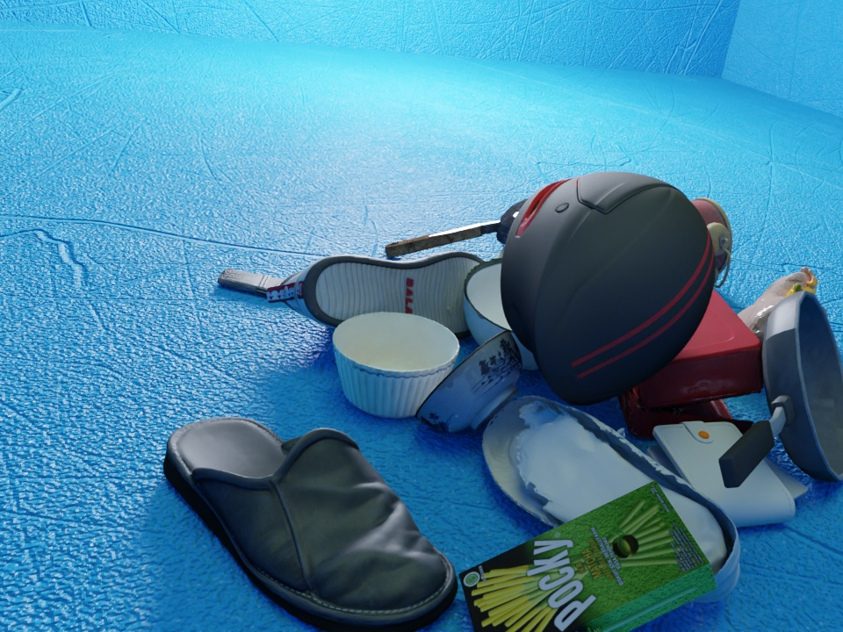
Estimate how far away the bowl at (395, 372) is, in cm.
75.0
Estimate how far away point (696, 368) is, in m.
0.760
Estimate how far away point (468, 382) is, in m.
0.689
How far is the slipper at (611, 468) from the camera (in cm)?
62.5
